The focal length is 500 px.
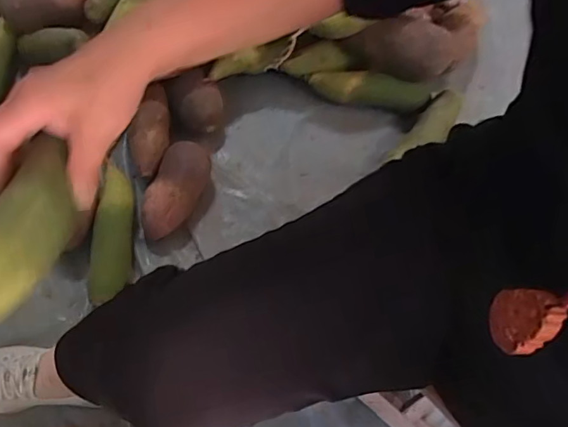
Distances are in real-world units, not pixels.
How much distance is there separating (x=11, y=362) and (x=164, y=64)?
454 mm

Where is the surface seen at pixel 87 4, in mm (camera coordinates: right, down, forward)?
(-298, -310, 755)

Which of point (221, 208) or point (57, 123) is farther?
point (221, 208)

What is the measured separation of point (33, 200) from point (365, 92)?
26.82 inches

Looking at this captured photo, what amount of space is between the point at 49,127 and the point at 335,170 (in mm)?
597

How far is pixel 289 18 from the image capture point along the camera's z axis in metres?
0.400

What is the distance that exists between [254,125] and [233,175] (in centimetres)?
9.7

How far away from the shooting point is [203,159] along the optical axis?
77.5 cm

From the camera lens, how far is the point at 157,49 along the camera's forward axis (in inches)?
13.45

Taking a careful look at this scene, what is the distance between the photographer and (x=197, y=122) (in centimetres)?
81.1

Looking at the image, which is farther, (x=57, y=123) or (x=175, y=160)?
(x=175, y=160)

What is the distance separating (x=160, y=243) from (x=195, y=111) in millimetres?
212

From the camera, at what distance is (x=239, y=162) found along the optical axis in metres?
0.846

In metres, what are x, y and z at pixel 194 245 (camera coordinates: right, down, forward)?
(-0.144, 0.052, 0.783)

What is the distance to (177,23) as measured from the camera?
34.8cm

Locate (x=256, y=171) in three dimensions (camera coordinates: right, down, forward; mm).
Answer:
(-53, -64, 846)

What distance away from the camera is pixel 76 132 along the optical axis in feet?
1.084

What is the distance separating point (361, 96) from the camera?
91.0 centimetres

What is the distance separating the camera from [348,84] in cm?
89.3

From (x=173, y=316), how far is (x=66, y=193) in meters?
0.118
